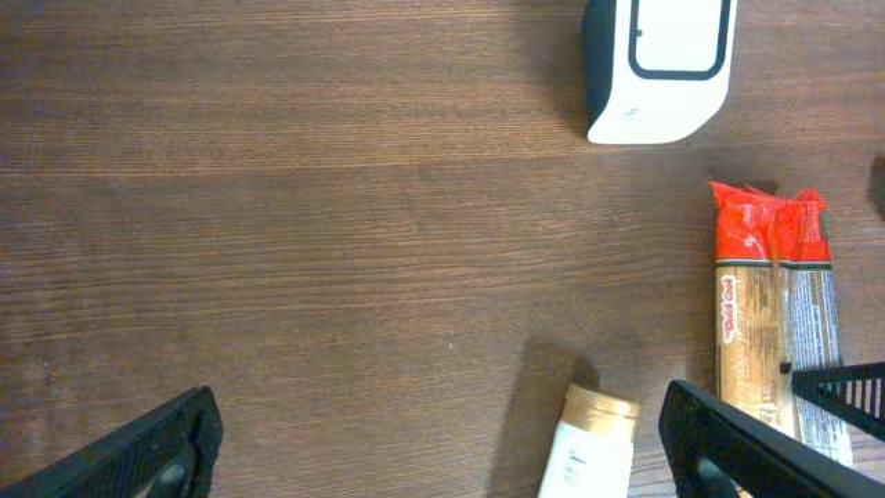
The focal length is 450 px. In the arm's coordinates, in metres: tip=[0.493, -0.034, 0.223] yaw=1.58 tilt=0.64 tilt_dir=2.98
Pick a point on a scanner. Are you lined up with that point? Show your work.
Scanner: pixel (660, 69)
Going straight down, the gripper lands at: (400, 353)
Error right in the image: about 0.172 m
Error up in the image: about 0.194 m
Image right, in the arm's axes = (cos(yaw), sin(yaw)) = (cos(1.58), sin(1.58)) = (-0.009, 1.000)
Image up, in the arm's axes = (-sin(yaw), cos(yaw)) = (-1.000, -0.009)
Move = error right * image right + error up * image up = 0.172 * (-0.009, 1.000) + 0.194 * (-1.000, -0.009) = (-0.196, 0.170) m
Target = tip + move = (0.493, -0.034) + (-0.196, 0.170) = (0.297, 0.136) m
Distance to move = sqrt((-0.196)^2 + 0.170^2) = 0.259 m
Lined up (within 0.02 m)? 0.259 >= 0.02, so no
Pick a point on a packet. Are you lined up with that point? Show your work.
Packet: pixel (775, 332)
Going straight down, the gripper lands at: (400, 353)
Error right in the image: about 0.270 m
Error up in the image: about 0.017 m
Image right, in the arm's axes = (cos(yaw), sin(yaw)) = (cos(1.58), sin(1.58)) = (-0.009, 1.000)
Image up, in the arm's axes = (-sin(yaw), cos(yaw)) = (-1.000, -0.009)
Move = error right * image right + error up * image up = 0.270 * (-0.009, 1.000) + 0.017 * (-1.000, -0.009) = (-0.019, 0.270) m
Target = tip + move = (0.493, -0.034) + (-0.019, 0.270) = (0.474, 0.236) m
Distance to move = sqrt((-0.019)^2 + 0.270^2) = 0.271 m
Lined up (within 0.02 m)? 0.271 >= 0.02, so no
